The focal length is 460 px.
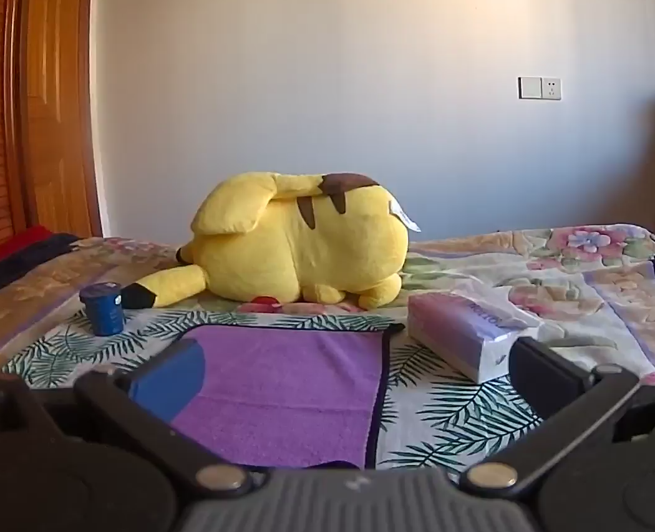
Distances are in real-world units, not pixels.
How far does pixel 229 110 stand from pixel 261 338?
136.8cm

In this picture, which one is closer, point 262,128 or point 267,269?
point 267,269

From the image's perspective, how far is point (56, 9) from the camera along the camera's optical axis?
1475 mm

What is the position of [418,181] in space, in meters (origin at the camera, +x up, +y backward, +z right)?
(0.312, -1.676, 0.336)

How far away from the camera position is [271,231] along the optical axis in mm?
757

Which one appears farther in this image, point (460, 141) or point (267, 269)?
point (460, 141)

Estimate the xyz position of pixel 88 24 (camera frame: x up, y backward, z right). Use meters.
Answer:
(1.064, -1.680, -1.106)

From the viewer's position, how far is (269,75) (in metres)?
1.660

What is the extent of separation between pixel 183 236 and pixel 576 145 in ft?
5.385

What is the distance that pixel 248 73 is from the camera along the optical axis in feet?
5.485

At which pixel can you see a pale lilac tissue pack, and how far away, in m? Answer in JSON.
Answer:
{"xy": [473, 332], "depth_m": 0.462}

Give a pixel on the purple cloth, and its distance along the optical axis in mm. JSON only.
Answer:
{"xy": [289, 386], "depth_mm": 478}

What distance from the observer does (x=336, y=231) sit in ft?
2.438

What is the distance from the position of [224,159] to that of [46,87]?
2.740 ft

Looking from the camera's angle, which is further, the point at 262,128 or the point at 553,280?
the point at 262,128

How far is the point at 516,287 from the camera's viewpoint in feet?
2.489

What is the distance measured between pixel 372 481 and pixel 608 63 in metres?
1.872

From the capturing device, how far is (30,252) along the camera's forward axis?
89.3cm

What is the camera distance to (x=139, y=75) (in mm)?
1752
